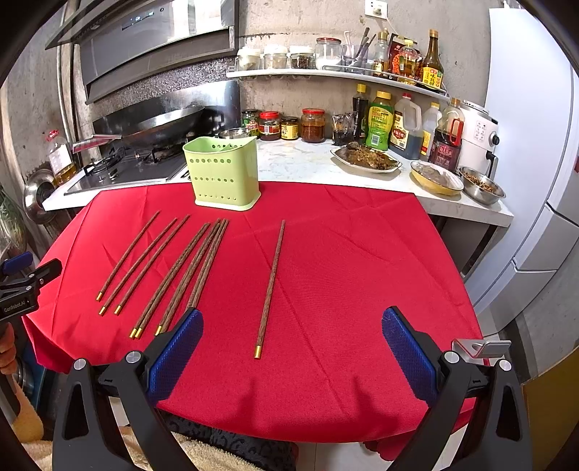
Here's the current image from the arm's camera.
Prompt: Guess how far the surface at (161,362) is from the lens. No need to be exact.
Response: Around 65 mm.

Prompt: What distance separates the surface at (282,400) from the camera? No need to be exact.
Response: Close to 199 mm.

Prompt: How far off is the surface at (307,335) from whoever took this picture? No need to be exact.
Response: I'd estimate 257 mm.

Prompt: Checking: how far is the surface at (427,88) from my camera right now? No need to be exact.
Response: The surface at (427,88) sits about 538 mm away.

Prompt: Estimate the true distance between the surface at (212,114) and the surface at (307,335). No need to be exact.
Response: roughly 930 mm

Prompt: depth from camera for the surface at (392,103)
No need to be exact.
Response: That's 668 mm.

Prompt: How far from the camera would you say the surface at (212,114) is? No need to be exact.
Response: 787 mm, roughly.

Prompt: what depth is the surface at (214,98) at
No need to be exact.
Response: That's 737 mm.

